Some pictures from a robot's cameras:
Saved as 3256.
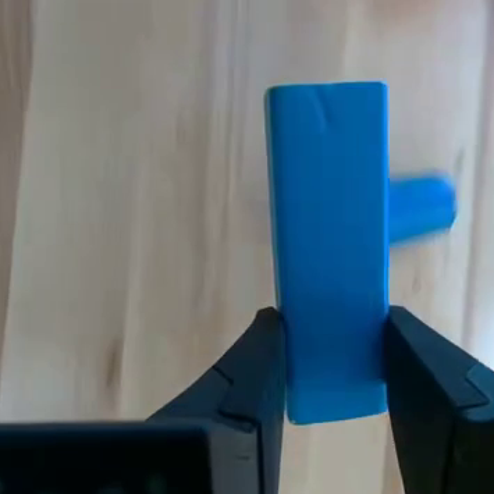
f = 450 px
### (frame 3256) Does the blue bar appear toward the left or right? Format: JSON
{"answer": "right"}

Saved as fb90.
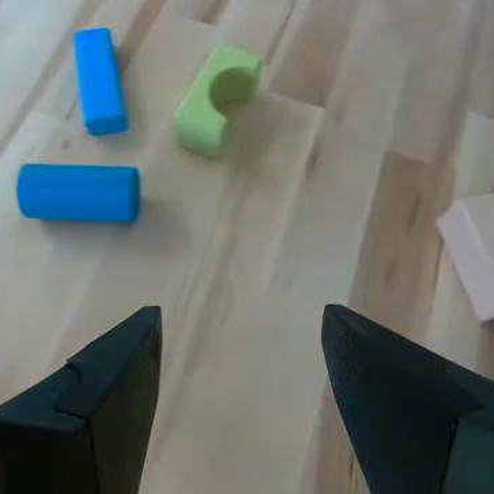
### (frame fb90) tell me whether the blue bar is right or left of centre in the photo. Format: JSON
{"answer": "left"}

